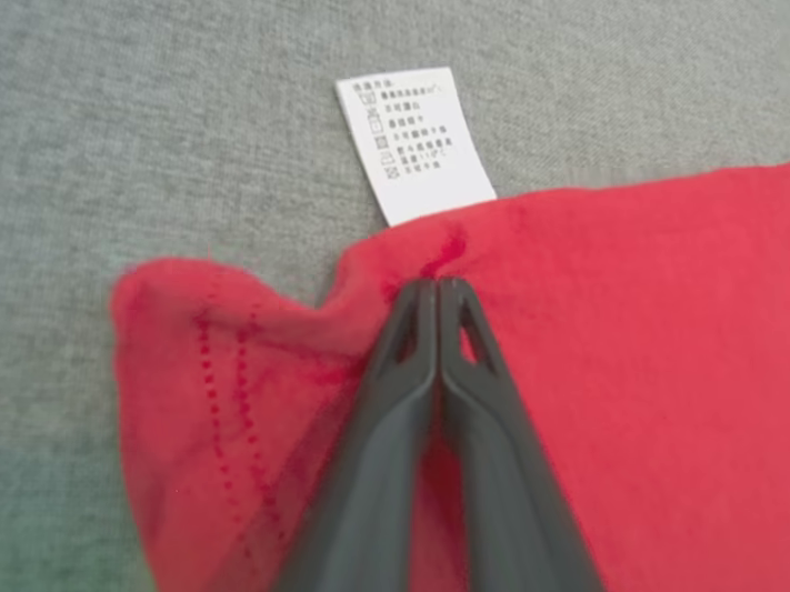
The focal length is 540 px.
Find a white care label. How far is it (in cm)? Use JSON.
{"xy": [403, 114], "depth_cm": 11.3}
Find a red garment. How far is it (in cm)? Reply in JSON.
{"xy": [783, 331], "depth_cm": 14.5}
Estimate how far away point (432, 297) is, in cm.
9.4
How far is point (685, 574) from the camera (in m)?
0.108
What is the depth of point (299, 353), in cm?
8.8
